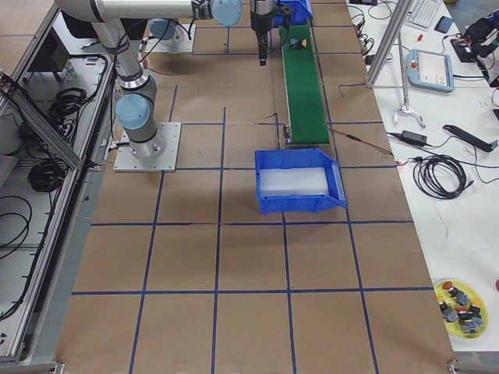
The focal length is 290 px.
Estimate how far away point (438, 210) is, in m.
1.158
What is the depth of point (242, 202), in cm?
110.3
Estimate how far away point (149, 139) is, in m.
1.123
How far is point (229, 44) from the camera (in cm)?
157.8
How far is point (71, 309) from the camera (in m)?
0.920
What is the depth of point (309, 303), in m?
0.926
